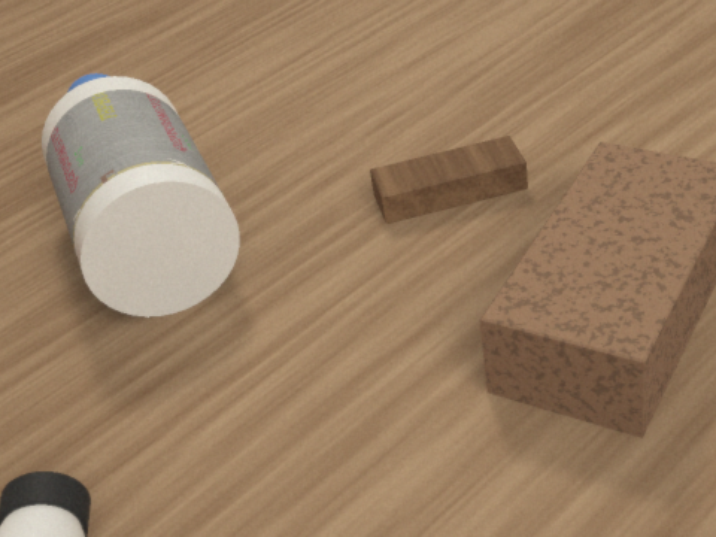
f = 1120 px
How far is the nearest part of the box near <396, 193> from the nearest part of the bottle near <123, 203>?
About 7.0 centimetres

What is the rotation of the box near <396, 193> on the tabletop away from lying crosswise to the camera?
About 13°

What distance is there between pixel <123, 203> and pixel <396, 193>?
About 12.6 centimetres

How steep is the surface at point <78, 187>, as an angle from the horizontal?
About 44°

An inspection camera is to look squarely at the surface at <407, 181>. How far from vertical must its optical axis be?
About 1°

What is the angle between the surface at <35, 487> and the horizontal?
About 7°

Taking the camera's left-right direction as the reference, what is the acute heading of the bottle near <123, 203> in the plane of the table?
About 68°

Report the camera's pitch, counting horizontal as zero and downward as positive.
About 38°

